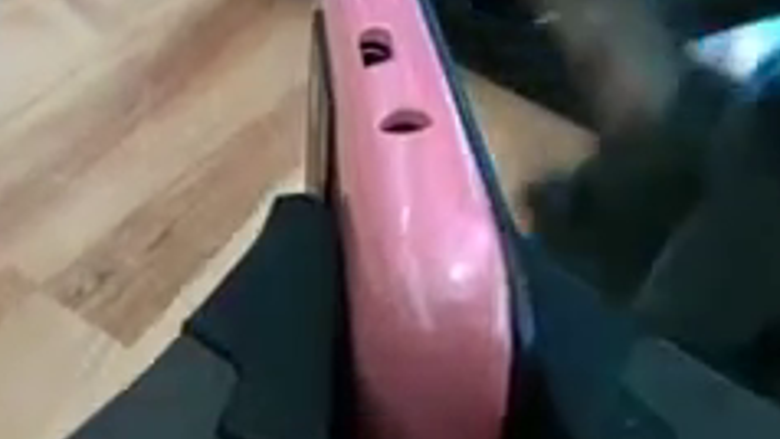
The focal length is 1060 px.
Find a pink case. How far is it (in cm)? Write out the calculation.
Position in the image: (391, 211)
Edges: (344, 299), (514, 291)
Apparent size = √((514 - 344)² + (299 - 291)²) = 170 px
True size ≈ 1.2 cm
Depth = focal length · true size / apparent size = 1060 · 1.2 / 170 = 7.5 cm
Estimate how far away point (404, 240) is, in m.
0.08
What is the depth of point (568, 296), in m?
0.08
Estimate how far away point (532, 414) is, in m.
0.07
